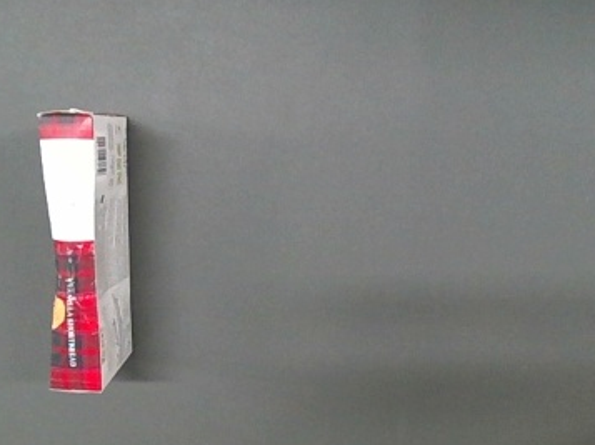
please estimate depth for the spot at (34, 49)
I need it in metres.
0.512 metres
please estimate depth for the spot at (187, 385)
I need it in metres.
0.561 metres
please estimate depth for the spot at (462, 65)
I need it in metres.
0.527 metres
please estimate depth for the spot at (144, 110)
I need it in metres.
0.523 metres
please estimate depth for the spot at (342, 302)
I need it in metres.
0.555 metres
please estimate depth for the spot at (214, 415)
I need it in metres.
0.567 metres
